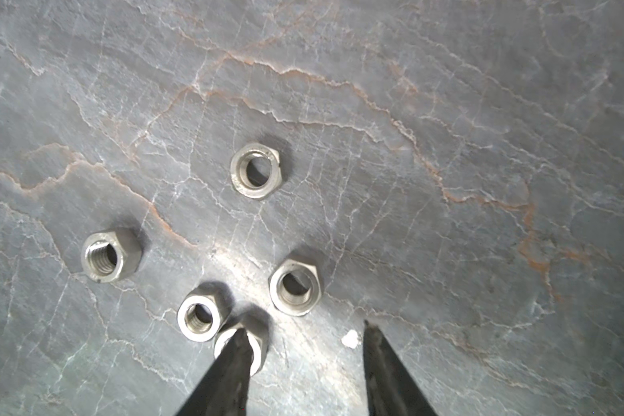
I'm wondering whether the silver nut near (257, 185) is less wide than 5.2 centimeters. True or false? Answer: true
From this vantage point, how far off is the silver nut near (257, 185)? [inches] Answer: 5.4 inches
